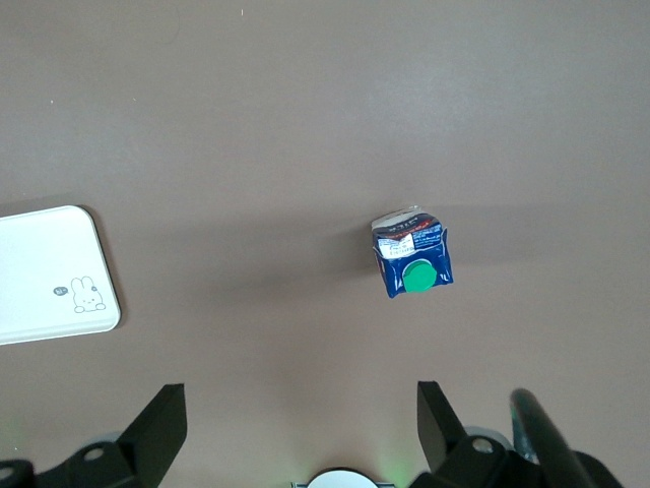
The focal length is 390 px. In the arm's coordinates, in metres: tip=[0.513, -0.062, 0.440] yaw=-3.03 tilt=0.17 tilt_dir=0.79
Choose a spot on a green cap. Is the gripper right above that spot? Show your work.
Green cap: at (420, 275)
Spot straight below the gripper: (356, 220)
Gap right in the image ≈ 0.075 m
Gap up in the image ≈ -0.021 m
Image right, in the arm's axes = (cos(yaw), sin(yaw)) = (cos(-3.03), sin(-3.03)) = (-0.994, -0.111)
Image up, in the arm's axes = (-sin(yaw), cos(yaw)) = (0.111, -0.994)
Move = gap right × image right + gap up × image up = 0.075 × (-0.994, -0.111) + (-0.021) × (0.111, -0.994) = (-0.077, 0.013) m
Goal = tip + move = (0.513, -0.062) + (-0.077, 0.013) = (0.436, -0.049) m
Length of the move = √((-0.077)² + 0.013²) = 0.078 m
Lined up (within 0.02 m)? 0.078 ≥ 0.02, so no
